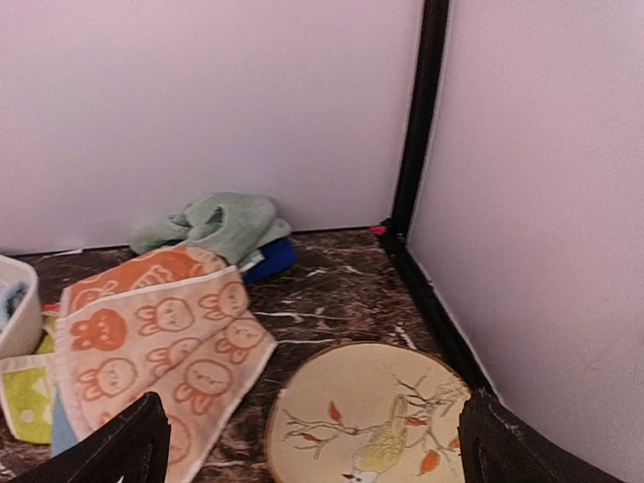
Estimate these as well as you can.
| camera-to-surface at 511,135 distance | 33.4 cm |
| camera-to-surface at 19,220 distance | 44.9 cm |
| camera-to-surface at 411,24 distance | 42.0 cm |
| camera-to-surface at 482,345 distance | 41.2 cm |
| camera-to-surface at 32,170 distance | 41.2 cm |
